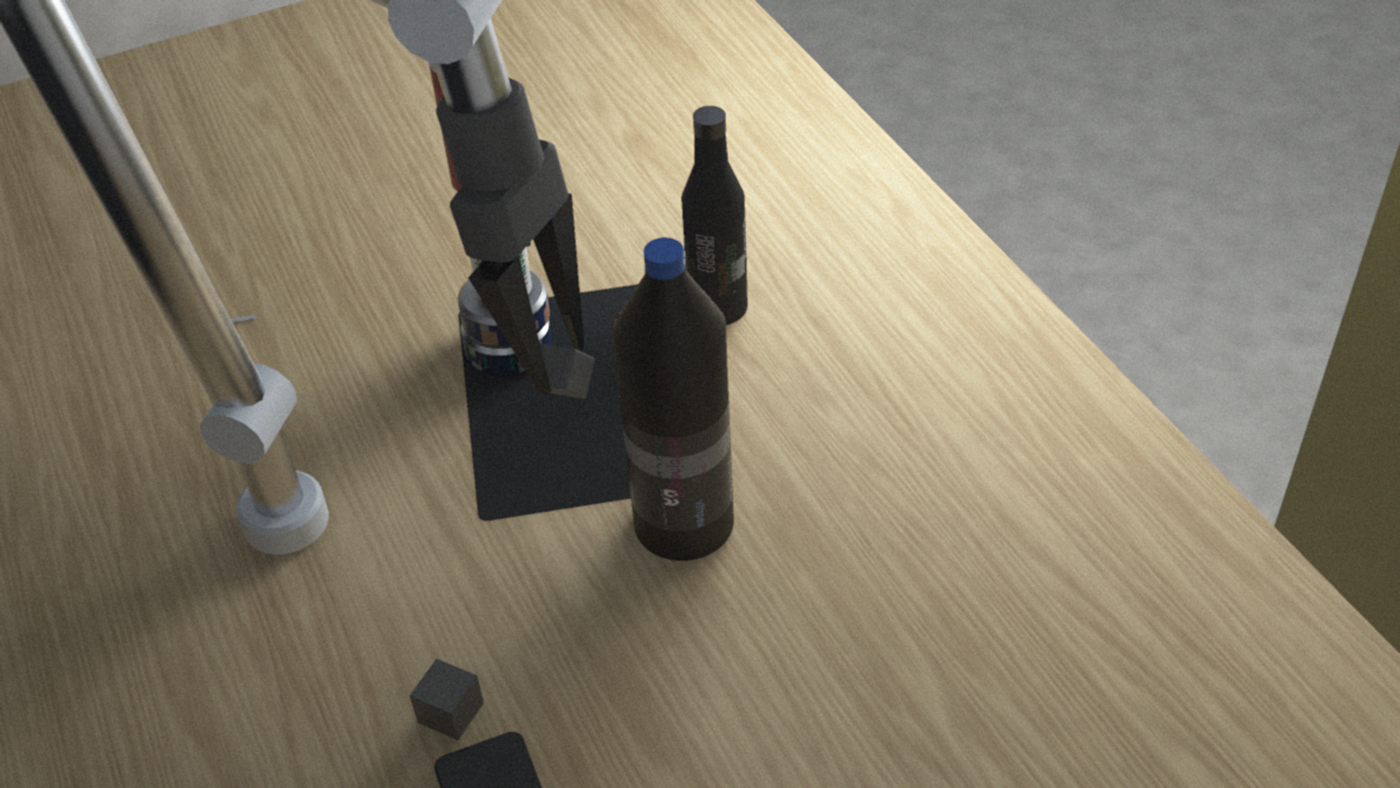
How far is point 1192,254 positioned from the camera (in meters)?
3.071

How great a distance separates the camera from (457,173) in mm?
1076

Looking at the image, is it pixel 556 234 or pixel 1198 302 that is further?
pixel 1198 302

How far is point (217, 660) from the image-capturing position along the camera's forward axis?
4.388 ft

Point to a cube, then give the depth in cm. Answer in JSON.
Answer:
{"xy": [447, 699], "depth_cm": 125.5}

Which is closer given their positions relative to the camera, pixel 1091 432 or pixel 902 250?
pixel 1091 432

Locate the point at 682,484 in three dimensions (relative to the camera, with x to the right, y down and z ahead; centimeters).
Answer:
(-1.4, 7.4, 131.9)

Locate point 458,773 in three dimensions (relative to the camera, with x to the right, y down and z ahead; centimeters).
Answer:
(-18.5, 29.1, 124.3)

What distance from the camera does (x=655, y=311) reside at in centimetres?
121.3

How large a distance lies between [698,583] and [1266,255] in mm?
2043

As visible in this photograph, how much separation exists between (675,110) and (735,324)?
1.204ft

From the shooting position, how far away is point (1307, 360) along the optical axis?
9.386 ft

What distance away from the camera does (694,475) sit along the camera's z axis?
1.315 m

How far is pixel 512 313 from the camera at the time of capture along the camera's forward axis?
111.1 cm

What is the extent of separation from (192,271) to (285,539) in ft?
0.916

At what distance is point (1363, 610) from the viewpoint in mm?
2348

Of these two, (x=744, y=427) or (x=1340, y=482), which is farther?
(x=1340, y=482)

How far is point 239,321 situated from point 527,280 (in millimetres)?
322
